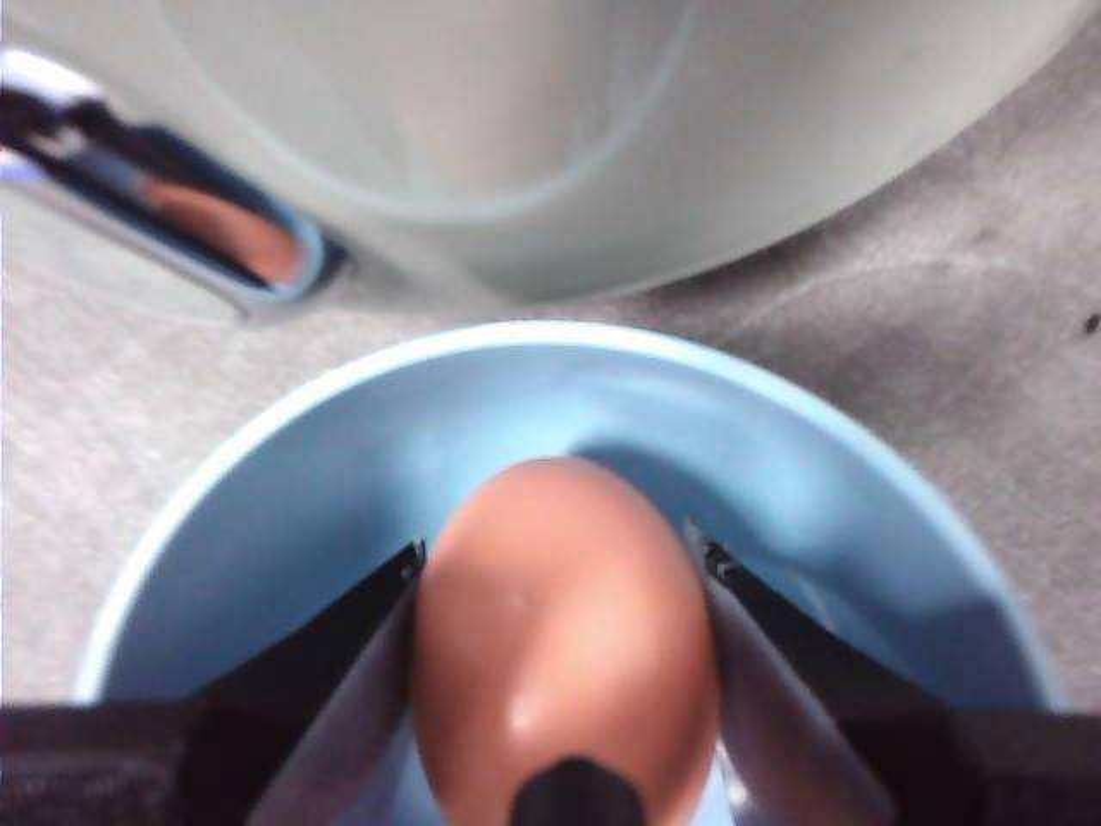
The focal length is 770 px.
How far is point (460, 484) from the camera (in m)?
0.127
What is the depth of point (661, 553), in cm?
10.6
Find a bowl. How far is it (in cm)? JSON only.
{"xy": [353, 465], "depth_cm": 11.3}
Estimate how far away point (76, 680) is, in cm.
15.9
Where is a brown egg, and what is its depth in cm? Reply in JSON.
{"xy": [563, 646], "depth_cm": 9.3}
